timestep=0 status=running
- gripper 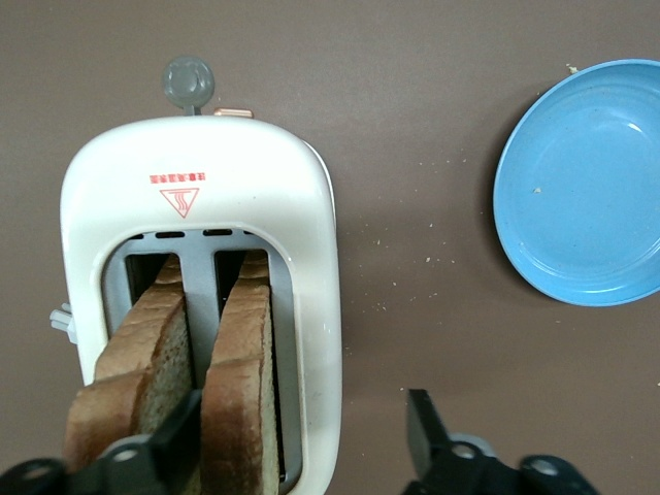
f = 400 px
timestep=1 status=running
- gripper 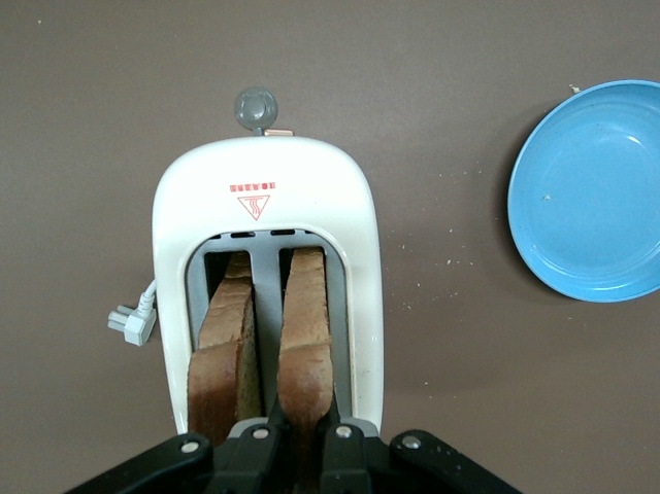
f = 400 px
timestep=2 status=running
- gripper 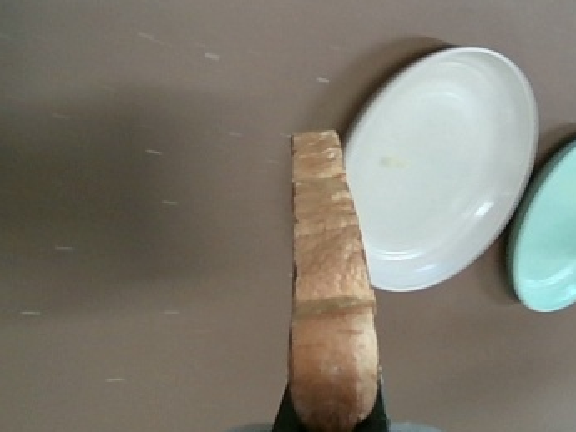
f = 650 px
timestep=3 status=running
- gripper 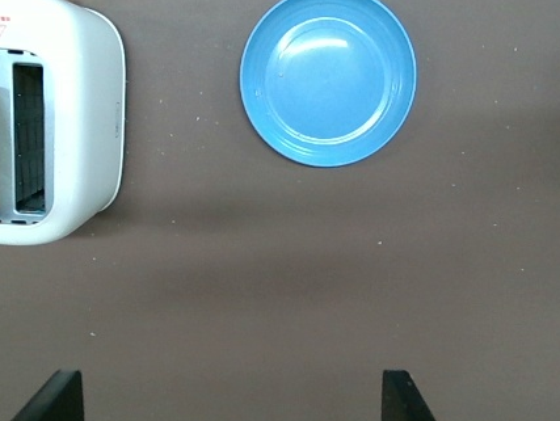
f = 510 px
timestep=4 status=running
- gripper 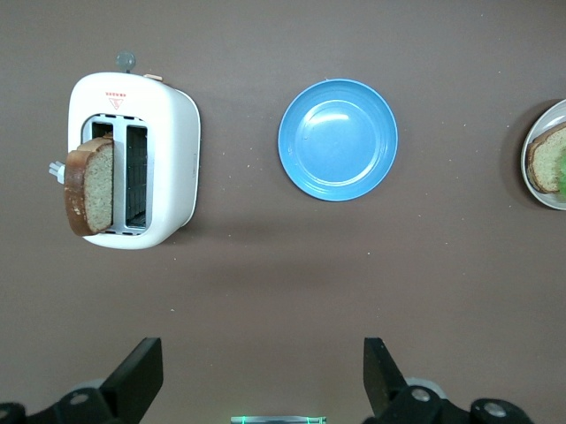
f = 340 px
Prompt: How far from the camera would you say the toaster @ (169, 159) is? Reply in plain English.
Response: The toaster @ (169, 159) appears at a camera distance of 43.1 cm.

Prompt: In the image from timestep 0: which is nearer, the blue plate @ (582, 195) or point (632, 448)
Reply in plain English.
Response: Comparing the blue plate @ (582, 195) and point (632, 448), the smaller distance from the camera belongs to the blue plate @ (582, 195).

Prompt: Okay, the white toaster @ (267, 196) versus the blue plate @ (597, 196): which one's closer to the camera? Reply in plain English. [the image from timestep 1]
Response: Of the white toaster @ (267, 196) and the blue plate @ (597, 196), the lower depth value goes to the white toaster.

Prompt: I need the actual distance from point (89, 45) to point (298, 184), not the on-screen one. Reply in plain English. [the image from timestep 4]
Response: A string stretched from point (89, 45) to point (298, 184) would measure 40.1 cm.

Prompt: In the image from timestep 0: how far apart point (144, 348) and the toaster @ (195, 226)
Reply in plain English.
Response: The actual distance between point (144, 348) and the toaster @ (195, 226) is close to 5.7 cm.

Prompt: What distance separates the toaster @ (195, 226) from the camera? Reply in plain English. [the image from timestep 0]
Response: The toaster @ (195, 226) has a depth from the camera of 18.0 cm.

